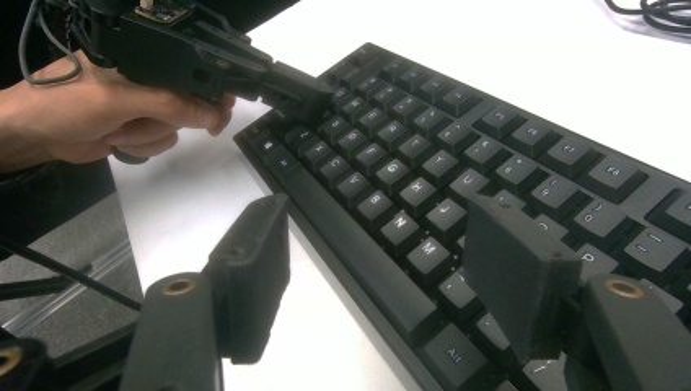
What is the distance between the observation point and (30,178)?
0.241m

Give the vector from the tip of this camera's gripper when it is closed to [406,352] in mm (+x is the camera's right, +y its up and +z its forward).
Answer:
(14, -52, 20)

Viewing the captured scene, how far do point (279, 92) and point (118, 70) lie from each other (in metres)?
0.085

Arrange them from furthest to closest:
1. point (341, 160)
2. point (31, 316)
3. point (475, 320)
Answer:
1. point (31, 316)
2. point (341, 160)
3. point (475, 320)

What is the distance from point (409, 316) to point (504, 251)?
66 millimetres

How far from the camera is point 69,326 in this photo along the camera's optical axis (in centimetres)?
106.9

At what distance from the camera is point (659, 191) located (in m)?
0.136

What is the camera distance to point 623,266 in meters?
0.125

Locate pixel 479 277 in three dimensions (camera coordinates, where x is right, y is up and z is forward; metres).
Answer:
(0.035, -0.021, 0.091)

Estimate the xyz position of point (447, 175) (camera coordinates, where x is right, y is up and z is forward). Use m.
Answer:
(0.049, 0.010, 0.170)

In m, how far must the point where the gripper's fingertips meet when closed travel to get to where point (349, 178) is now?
0.078

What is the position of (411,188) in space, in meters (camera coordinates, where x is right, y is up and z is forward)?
(0.032, 0.003, 0.171)

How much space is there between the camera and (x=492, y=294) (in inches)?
3.37

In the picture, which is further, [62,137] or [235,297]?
[62,137]

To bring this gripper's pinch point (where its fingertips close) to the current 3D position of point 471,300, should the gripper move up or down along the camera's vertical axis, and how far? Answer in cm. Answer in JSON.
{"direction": "down", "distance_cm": 3.3}

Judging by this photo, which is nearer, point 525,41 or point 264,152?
point 264,152

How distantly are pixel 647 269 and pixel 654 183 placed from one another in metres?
0.040

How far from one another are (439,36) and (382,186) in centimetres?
17.1

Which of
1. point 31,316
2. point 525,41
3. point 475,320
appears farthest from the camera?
point 31,316

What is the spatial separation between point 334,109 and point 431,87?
0.205ft

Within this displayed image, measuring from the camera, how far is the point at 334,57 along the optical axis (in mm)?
312

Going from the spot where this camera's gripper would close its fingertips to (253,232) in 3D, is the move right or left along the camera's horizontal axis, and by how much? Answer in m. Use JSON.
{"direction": "left", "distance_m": 0.029}

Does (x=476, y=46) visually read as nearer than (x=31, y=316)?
Yes

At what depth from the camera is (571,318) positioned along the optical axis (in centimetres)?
6.7

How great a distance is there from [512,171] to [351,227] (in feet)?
0.255

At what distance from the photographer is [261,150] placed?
0.230 m

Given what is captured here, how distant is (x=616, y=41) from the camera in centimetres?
22.3
